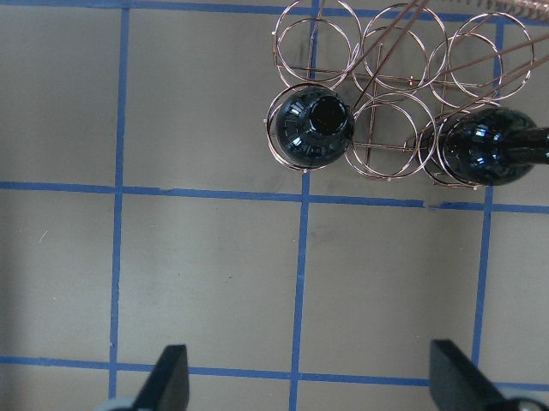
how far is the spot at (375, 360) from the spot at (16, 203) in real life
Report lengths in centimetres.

distance from the spot at (16, 203) to the spot at (375, 360) is roughly 52.2 centimetres

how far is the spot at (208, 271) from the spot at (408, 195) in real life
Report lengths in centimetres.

distance from the spot at (408, 195) to the spot at (208, 271) is roughly 28.2 centimetres

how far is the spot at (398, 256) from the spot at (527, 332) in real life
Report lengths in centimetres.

distance from the spot at (527, 332) to the spot at (398, 256) is roughly 20.3 centimetres

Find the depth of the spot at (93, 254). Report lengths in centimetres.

The estimated depth of the spot at (93, 254) from the camera is 52.7 centimetres.

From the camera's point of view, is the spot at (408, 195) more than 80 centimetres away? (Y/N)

N

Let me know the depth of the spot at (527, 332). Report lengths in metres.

Along the camera's viewing axis, the spot at (527, 332) is 0.526 metres out.

